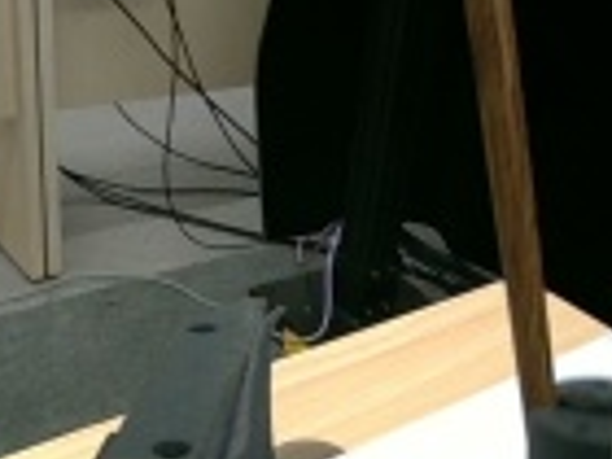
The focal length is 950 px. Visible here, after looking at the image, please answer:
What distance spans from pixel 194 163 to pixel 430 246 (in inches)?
30.83

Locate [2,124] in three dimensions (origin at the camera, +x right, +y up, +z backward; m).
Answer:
(-0.543, 0.186, -1.765)

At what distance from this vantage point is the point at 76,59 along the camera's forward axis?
1672 millimetres

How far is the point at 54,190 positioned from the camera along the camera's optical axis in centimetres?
176.7

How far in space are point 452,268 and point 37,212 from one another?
774mm

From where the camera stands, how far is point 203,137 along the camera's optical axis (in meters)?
2.437

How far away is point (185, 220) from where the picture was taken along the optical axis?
2.086 metres

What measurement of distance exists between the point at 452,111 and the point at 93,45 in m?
0.624

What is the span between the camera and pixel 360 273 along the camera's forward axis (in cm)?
171.4

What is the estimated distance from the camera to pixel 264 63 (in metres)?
1.564

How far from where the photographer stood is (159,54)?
1.731 meters

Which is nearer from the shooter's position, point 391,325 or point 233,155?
point 391,325

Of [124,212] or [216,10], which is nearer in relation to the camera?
[216,10]

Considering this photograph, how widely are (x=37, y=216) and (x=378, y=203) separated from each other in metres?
0.628

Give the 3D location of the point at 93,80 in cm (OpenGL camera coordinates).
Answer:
(-36.7, 25.6, -171.0)

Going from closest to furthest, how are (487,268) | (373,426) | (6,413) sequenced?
(373,426), (6,413), (487,268)

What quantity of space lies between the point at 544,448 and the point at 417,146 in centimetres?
145.5

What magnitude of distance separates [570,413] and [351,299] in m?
1.577

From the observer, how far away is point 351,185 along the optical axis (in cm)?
166.9

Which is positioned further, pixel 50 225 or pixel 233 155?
pixel 233 155

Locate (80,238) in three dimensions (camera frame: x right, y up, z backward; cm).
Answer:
(-46.0, -2.1, -199.2)

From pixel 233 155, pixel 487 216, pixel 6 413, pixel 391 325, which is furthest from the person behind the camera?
pixel 233 155

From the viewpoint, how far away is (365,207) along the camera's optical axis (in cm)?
165.9
